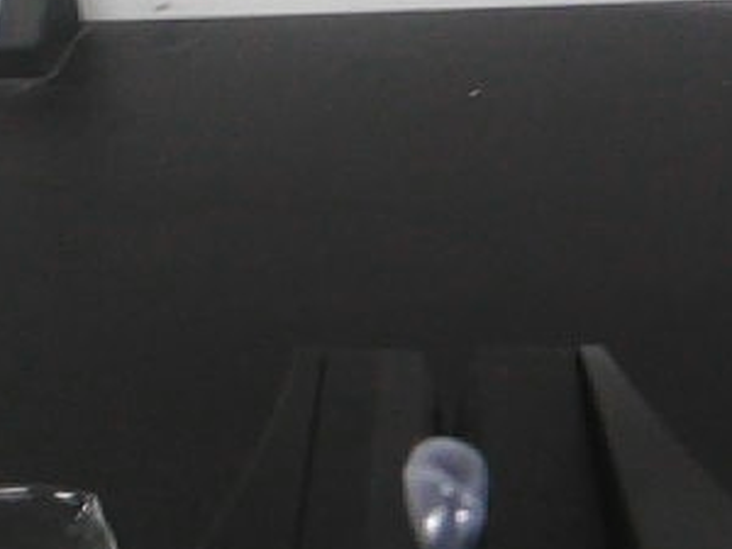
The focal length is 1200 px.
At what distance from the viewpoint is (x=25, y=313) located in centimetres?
58.3

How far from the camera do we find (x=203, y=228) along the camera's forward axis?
629mm

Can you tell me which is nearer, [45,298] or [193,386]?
[193,386]

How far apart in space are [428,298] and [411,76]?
22.6 centimetres

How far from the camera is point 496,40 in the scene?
777 mm

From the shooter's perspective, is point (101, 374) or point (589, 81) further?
point (589, 81)

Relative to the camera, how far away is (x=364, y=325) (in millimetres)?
555

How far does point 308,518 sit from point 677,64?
685 millimetres

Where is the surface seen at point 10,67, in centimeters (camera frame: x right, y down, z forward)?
(-22.7, -13.4, 77.9)

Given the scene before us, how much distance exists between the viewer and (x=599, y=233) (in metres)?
0.59

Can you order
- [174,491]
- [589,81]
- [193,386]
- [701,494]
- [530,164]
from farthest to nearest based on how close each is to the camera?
[589,81]
[530,164]
[193,386]
[174,491]
[701,494]

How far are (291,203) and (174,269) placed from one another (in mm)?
75

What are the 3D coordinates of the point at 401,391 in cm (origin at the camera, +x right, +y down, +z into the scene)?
(0.3, 1.0, 11.0)

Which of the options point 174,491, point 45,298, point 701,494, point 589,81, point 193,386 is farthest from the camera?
point 589,81

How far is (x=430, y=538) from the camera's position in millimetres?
93

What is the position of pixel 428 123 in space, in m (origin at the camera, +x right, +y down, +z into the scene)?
(0.036, -0.088, 0.697)

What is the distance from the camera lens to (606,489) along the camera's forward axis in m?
0.10

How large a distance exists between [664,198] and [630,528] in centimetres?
54.6

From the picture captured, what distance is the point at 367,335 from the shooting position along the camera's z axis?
548 millimetres

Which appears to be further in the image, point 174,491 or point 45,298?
point 45,298

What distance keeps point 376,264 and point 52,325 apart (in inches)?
6.00

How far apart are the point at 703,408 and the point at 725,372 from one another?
0.082ft

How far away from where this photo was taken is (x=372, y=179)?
25.75 inches
